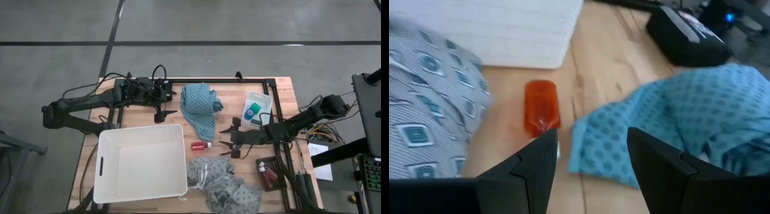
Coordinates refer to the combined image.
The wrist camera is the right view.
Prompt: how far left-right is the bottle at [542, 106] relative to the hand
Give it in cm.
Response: 5.3 cm to the left, approximately.

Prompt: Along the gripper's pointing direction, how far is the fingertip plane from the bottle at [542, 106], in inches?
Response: Around 4.7 in forward.

